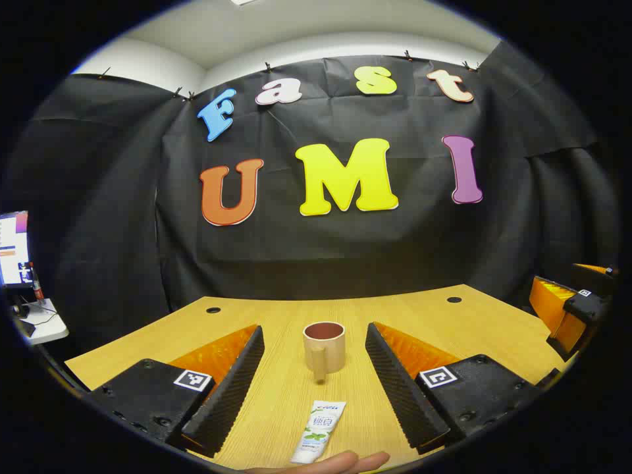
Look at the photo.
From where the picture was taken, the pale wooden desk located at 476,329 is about 343 millimeters away.
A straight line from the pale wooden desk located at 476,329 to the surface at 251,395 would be 499 millimeters long.
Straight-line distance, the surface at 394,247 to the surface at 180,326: 721 millimeters.
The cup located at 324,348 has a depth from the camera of 282 millimeters.
